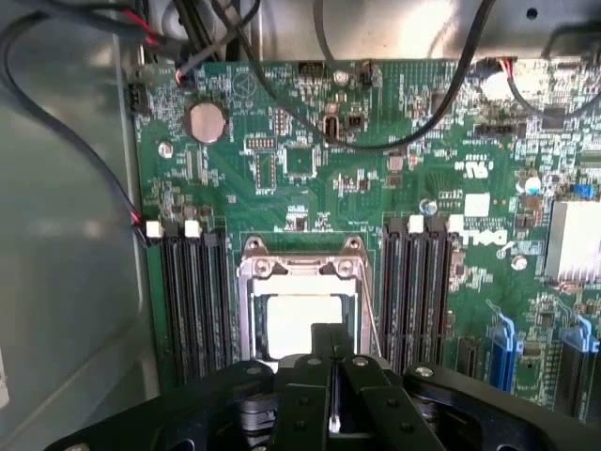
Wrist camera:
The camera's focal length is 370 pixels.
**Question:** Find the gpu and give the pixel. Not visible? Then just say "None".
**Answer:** None

**Question:** Estimate how far from the lens the surface at (x=149, y=245) is. Answer in inches. Just the number.
**Answer:** 8.0

**Question:** Locate the motherboard and estimate the distance from the camera (inches). Not visible? Then just say "None".
**Answer:** (x=310, y=217), 8.1 inches

**Question:** Locate a socket and estimate the distance from the camera (inches). Not visible? Then just say "None".
**Answer:** (x=300, y=267), 8.0 inches

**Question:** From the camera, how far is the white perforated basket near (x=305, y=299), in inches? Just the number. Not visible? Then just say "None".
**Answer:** None

